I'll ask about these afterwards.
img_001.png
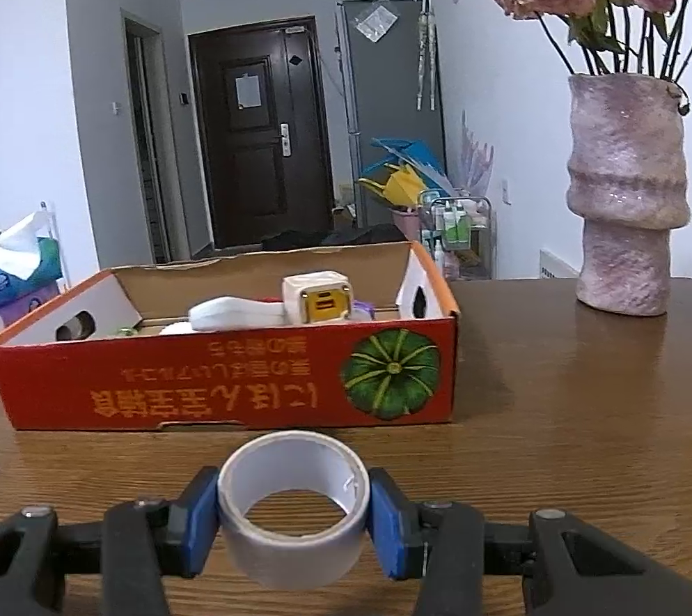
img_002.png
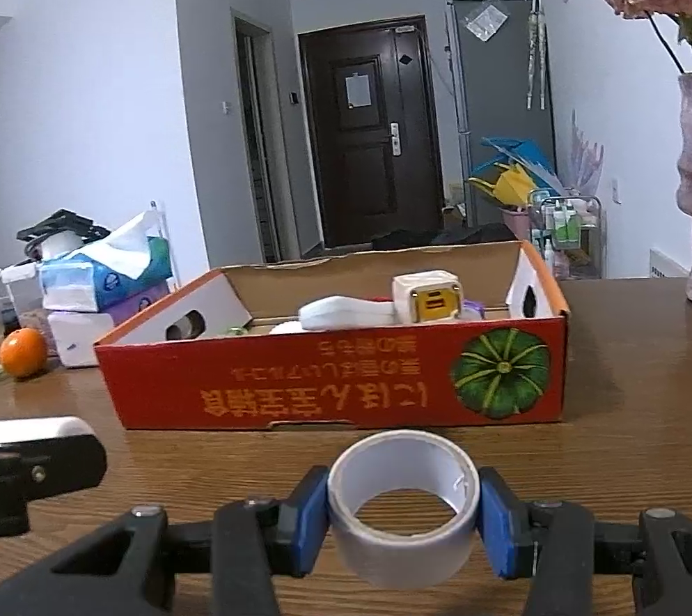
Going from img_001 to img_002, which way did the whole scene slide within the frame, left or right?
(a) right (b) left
a
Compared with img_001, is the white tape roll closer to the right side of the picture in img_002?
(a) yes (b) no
a
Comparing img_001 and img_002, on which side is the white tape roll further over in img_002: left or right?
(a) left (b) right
b
